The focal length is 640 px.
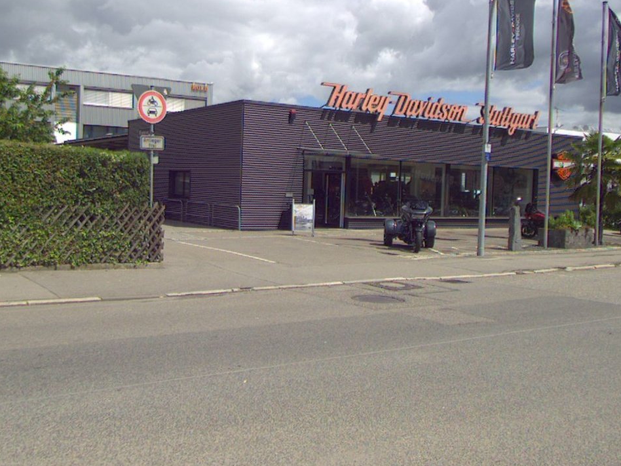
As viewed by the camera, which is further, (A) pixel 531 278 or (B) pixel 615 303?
(A) pixel 531 278

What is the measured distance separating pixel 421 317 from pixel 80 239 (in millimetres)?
5747

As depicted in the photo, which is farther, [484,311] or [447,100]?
[447,100]

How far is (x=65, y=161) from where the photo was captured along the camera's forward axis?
10273 mm

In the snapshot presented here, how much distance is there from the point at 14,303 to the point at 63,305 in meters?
0.58

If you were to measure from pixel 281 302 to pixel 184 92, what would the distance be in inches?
2181

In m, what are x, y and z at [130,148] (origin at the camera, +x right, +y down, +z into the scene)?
(-3.26, -1.46, 11.29)

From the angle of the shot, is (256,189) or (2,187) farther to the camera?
(256,189)

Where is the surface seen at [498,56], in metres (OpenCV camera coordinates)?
(5.26, -4.80, 18.75)

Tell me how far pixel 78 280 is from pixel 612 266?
12.4m

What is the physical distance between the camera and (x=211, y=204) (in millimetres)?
23642

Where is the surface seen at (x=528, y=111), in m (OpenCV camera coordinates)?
(9.92, -5.41, 30.85)

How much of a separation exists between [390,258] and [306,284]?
14.3ft

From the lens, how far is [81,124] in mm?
56090

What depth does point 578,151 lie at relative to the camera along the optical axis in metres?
24.9

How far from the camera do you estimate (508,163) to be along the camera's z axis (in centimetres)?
3279

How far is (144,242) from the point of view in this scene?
11786mm

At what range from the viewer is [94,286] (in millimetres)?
8873

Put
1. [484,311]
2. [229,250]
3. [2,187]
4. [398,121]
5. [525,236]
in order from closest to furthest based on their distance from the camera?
[484,311], [2,187], [229,250], [525,236], [398,121]

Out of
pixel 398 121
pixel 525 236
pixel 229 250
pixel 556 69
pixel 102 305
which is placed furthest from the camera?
pixel 398 121

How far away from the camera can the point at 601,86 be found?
23545mm

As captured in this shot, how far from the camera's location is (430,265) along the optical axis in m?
13.9

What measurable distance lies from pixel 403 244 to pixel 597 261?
4.73 metres
